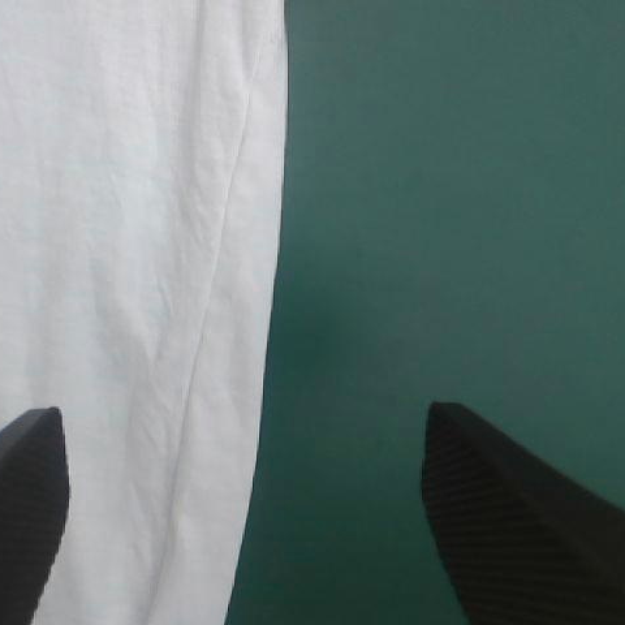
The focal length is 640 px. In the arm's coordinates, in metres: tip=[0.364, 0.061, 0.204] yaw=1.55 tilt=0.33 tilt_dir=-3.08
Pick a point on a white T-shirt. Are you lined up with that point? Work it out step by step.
White T-shirt: pixel (47, 176)
Going straight down, the gripper lands at: (242, 357)
Gap right in the image ≈ -0.073 m
Gap up in the image ≈ 0.065 m
Image right, in the arm's axes = (cos(yaw), sin(yaw)) = (cos(1.55), sin(1.55)) = (0.021, 1.000)
Image up, in the arm's axes = (-sin(yaw), cos(yaw)) = (-1.000, 0.021)
Move = gap right × image right + gap up × image up = -0.073 × (0.021, 1.000) + 0.065 × (-1.000, 0.021) = (-0.067, -0.072) m
New position = tip + move = (0.364, 0.061) + (-0.067, -0.072) = (0.297, -0.011) m
Length of the move = √((-0.067)² + (-0.072)²) = 0.098 m
Lined up (within 0.02 m)? 0.098 ≥ 0.02, so no
